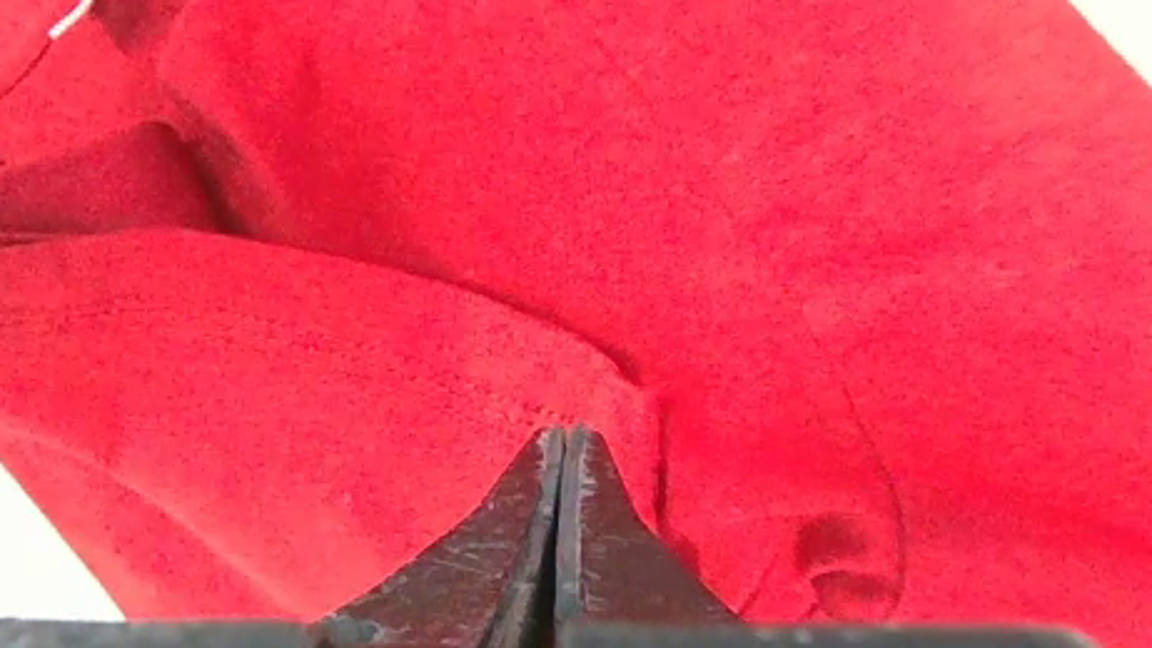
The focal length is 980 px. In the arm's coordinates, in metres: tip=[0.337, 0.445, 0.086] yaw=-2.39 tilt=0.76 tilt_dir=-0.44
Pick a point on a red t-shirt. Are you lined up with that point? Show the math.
Red t-shirt: at (519, 83)
Going straight down, the gripper lands at: (673, 371)
Error right in the picture ~ -0.035 m
Error up in the picture ~ 0.060 m
Picture right, in the arm's axes = (cos(yaw), sin(yaw)) = (cos(-2.39), sin(-2.39)) = (-0.731, -0.683)
Picture up, in the arm's axes = (-sin(yaw), cos(yaw)) = (0.683, -0.731)
Move = error right * picture right + error up * picture up = -0.035 * (-0.731, -0.683) + 0.060 * (0.683, -0.731) = (0.067, -0.020) m
Goal = tip + move = (0.337, 0.445) + (0.067, -0.020) = (0.404, 0.425) m
Length of the move = sqrt(0.067**2 + (-0.020)**2) = 0.070 m
Lined up (within 0.02 m)? 0.070 >= 0.02, so no
